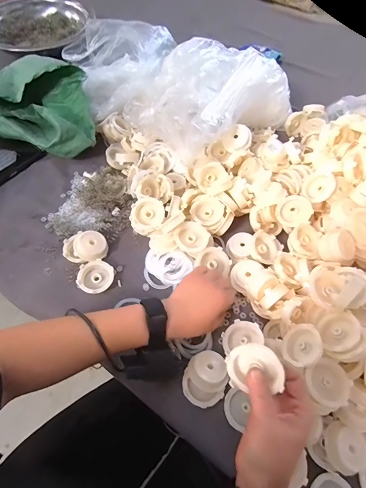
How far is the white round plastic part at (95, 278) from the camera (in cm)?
47.1
